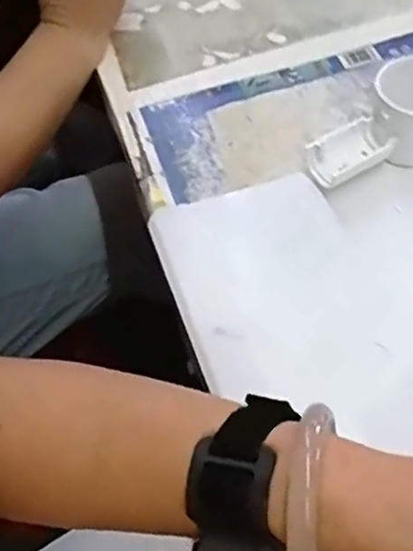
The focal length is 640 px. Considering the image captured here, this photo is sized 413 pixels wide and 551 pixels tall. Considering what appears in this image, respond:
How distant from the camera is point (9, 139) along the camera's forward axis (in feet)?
1.587

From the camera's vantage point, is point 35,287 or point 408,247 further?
point 35,287

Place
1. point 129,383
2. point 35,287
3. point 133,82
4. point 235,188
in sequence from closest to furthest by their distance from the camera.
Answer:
point 129,383
point 235,188
point 133,82
point 35,287

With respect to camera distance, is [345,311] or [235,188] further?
[235,188]

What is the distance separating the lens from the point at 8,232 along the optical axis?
0.665 m

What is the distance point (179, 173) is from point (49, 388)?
0.211m

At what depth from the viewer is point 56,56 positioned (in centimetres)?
51.1

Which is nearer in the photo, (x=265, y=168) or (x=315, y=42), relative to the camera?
(x=265, y=168)

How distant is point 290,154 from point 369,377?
0.604ft

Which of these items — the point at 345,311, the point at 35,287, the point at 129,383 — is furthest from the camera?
the point at 35,287

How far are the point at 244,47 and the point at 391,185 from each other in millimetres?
184

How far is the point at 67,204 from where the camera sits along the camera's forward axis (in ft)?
2.224

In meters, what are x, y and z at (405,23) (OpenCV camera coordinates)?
(0.174, -0.220, 0.548)

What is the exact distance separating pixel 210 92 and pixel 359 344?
0.248 m

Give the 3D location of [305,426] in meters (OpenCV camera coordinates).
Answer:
(0.040, 0.061, 0.257)

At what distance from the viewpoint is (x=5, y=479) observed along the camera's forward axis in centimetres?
29.6

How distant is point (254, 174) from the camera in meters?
0.468

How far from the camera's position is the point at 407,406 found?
0.365 meters

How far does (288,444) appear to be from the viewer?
0.834 feet

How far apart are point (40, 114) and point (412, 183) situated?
28.7 centimetres

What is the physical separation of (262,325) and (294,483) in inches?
6.13

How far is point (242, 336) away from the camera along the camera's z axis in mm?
390

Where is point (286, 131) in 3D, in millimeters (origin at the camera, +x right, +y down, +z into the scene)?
(61, -111, 488)
